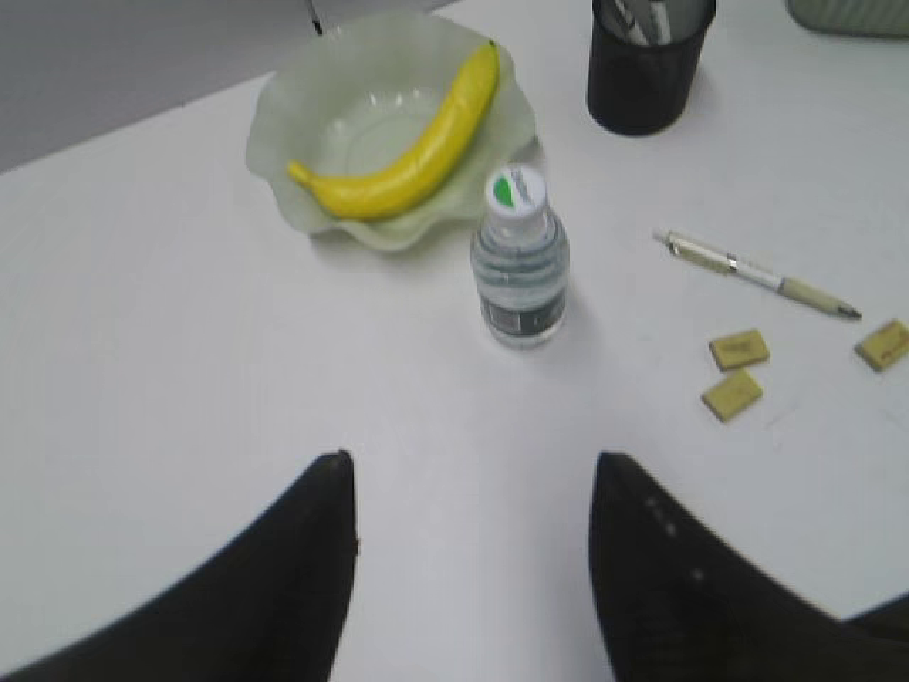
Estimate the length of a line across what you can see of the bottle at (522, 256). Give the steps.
True size ≈ 5.5 cm
Opposite edges: (472, 256), (568, 256)
Size in the image = 568 − 472 = 96 px
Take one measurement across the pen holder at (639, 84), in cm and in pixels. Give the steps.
True size ≈ 7.5 cm
Opposite edges: (589, 61), (695, 69)
Size in the image = √((695 − 589)² + (69 − 61)²) = 106 px
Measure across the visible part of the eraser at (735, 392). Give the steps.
True size ≈ 3.3 cm
Opposite edges: (711, 410), (753, 380)
Size in the image = √((753 − 711)² + (410 − 380)²) = 52 px
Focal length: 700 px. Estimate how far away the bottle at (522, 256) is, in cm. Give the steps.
Distance from the camera = focal length × true size ÷ size in the image = 700 × 5.5 ÷ 96 = 40.1 cm
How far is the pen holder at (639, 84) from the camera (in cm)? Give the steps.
Distance from the camera = focal length × true size ÷ size in the image = 700 × 7.5 ÷ 106 = 49.5 cm
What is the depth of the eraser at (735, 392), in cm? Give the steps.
Distance from the camera = focal length × true size ÷ size in the image = 700 × 3.3 ÷ 52 = 44.4 cm
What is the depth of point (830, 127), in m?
0.528
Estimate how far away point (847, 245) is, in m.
0.493
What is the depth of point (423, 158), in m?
0.515
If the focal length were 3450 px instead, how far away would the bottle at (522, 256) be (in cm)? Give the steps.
Distance from the camera = focal length × true size ÷ size in the image = 3450 × 5.5 ÷ 96 = 197.7 cm
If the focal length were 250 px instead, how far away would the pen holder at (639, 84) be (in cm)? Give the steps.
Distance from the camera = focal length × true size ÷ size in the image = 250 × 7.5 ÷ 106 = 17.7 cm
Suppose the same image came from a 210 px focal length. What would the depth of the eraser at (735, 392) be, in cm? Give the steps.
Distance from the camera = focal length × true size ÷ size in the image = 210 × 3.3 ÷ 52 = 13.3 cm
